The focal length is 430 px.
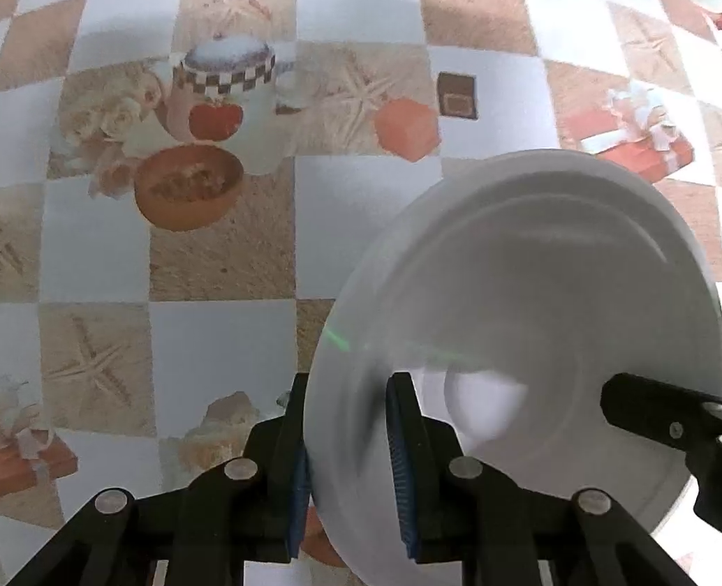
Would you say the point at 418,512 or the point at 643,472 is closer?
the point at 418,512

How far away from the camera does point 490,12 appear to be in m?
0.19

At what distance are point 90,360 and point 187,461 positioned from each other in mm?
63

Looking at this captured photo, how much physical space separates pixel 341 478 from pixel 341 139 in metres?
0.14

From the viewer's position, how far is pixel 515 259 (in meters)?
0.13

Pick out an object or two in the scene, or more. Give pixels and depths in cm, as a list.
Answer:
- table (221, 257): 17.2 cm
- white deep plate (535, 277): 13.1 cm

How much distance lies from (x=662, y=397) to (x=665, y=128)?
0.18 m

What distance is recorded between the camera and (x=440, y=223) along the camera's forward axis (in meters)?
0.10

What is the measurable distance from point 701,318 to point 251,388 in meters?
0.17

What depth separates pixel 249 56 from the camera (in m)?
0.18

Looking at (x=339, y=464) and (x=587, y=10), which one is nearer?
(x=339, y=464)

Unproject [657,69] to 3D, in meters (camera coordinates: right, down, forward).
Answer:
(0.191, -0.140, 0.197)

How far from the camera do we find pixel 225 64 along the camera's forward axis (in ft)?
0.57

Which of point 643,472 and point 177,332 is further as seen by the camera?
point 177,332

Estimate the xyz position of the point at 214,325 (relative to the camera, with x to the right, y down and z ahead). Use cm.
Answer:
(-6.0, 1.4, 17.1)

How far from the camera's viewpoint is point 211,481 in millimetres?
72

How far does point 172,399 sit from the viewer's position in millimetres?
167

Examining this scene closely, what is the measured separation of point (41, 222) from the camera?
0.546 ft
